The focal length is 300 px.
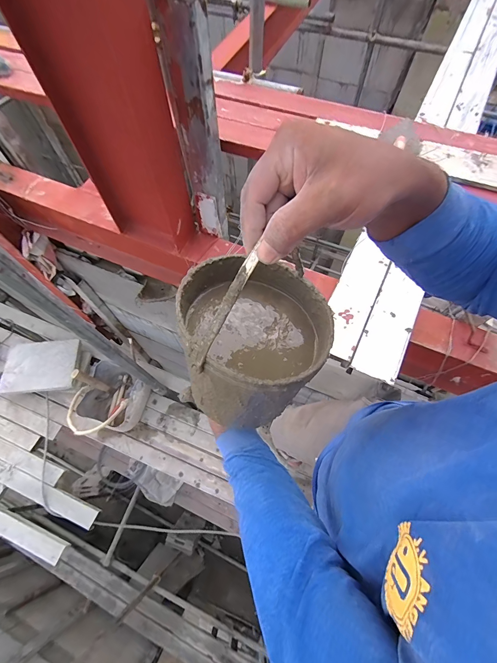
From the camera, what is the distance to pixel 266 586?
35.2 centimetres

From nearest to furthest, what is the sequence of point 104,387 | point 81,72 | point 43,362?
point 81,72 → point 104,387 → point 43,362

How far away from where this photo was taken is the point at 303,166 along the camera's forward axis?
0.639 ft

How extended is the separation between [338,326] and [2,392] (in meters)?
1.646

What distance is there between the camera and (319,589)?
0.314m

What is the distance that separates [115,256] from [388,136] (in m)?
0.998

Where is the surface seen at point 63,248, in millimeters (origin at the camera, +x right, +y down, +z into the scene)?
(-847, -379, 1366)

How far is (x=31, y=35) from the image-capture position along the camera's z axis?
0.498 metres

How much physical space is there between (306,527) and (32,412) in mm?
1685

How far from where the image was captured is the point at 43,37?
50.2 centimetres

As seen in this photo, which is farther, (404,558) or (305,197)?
(404,558)

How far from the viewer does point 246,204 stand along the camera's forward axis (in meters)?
0.217

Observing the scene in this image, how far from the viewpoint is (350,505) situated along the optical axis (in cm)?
37.1

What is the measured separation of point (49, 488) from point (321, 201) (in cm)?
177.1

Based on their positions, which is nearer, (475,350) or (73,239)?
(475,350)

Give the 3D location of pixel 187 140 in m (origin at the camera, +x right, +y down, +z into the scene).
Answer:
(-0.140, -0.436, 0.681)

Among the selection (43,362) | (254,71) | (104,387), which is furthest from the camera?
(43,362)

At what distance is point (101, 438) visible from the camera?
1.507 meters

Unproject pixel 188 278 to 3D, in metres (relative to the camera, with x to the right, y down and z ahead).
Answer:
(-0.069, -0.061, 0.343)

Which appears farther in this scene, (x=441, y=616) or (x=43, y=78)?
(x=43, y=78)

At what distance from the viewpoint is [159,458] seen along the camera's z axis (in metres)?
1.459

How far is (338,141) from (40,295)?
2.371 feet

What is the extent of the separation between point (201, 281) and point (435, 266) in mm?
259
